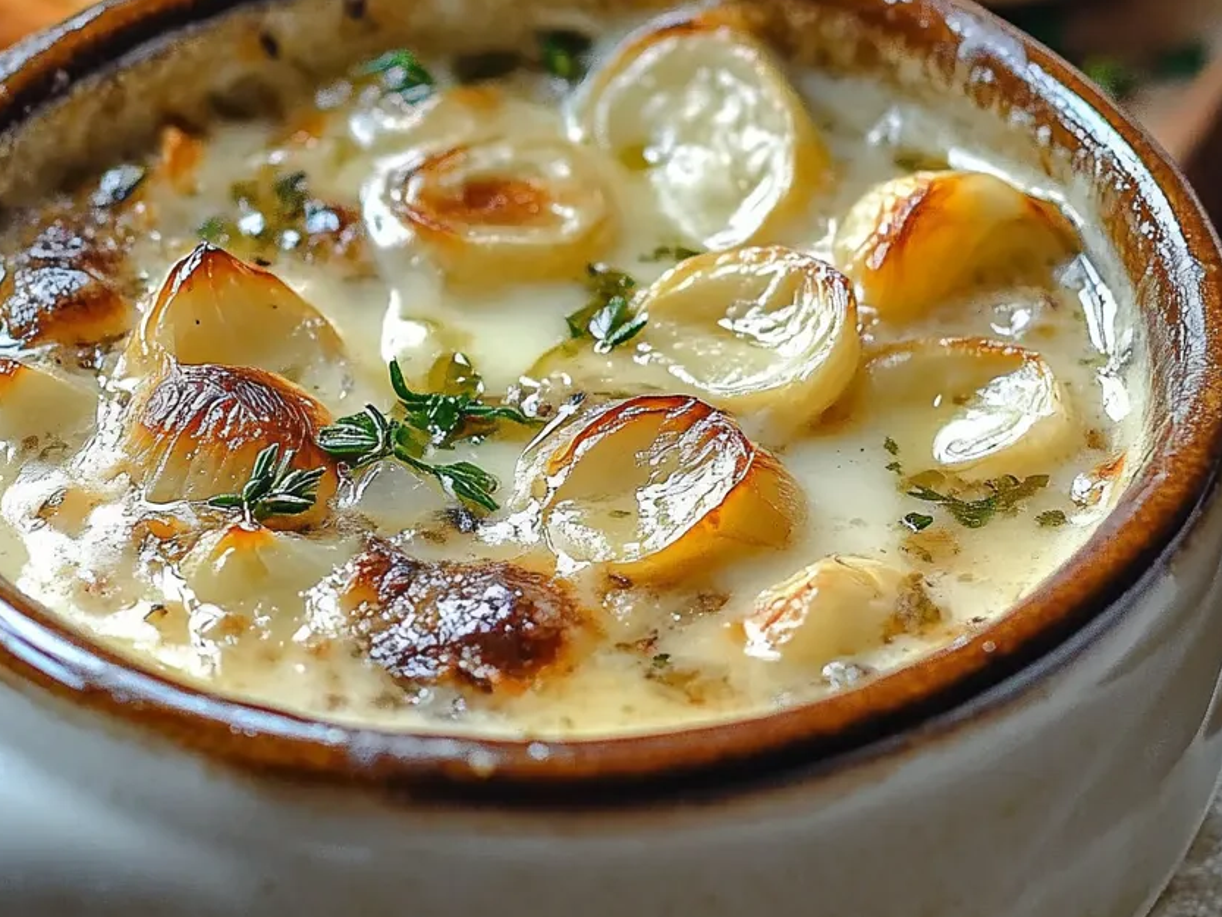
Q: Does the point at (276,153) or the roasted garlic clove seen at (655,486) sit farther from the camera?
[1] the point at (276,153)
[2] the roasted garlic clove seen at (655,486)
A: [1] the point at (276,153)
Q: Does the point at (1087,905) or the point at (968,336) sit farther from the camera?
[1] the point at (1087,905)
[2] the point at (968,336)
A: [2] the point at (968,336)
Q: i need the depth for the fresh thyme sprig seen at (420,436)
[1] 276 mm
[2] 63 mm
[3] 132 mm
A: [1] 276 mm
